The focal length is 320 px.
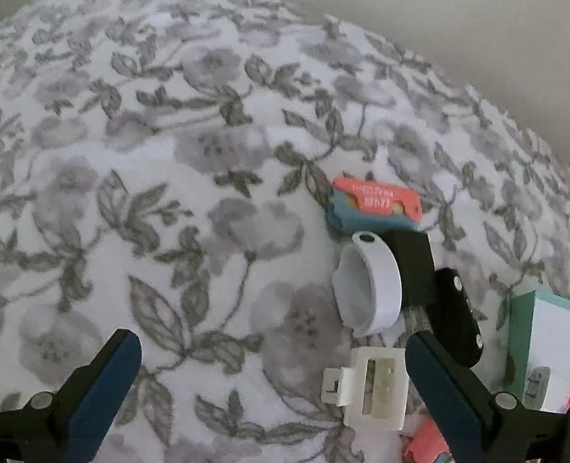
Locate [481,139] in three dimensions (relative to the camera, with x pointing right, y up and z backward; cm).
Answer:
(22.7, 10.7, -31.0)

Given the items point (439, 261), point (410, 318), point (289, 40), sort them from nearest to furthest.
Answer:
point (410, 318)
point (439, 261)
point (289, 40)

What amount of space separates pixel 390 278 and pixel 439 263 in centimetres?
8.8

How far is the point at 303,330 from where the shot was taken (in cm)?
20.0

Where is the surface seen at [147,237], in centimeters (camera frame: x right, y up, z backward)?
(-9.5, -0.4, -20.8)

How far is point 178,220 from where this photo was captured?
217 millimetres

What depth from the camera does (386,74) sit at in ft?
1.069

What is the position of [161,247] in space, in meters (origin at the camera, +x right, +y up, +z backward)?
(-0.084, -0.010, -0.207)

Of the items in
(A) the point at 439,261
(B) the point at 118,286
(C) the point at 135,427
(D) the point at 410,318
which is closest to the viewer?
(C) the point at 135,427

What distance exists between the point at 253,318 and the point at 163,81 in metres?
0.238

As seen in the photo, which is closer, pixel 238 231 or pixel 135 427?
pixel 135 427

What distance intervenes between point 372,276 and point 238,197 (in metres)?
0.113

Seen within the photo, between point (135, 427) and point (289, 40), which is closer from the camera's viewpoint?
point (135, 427)

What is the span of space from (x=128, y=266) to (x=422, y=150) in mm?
272

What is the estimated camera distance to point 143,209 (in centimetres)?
21.4

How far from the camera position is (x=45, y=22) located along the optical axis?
317 millimetres

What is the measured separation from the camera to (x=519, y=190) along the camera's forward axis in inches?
11.42

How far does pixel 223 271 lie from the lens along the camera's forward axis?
208 mm

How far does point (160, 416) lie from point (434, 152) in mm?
319

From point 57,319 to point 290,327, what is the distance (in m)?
0.162

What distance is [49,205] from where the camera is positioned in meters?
0.205

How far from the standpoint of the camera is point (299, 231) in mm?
229

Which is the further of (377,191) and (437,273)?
(377,191)
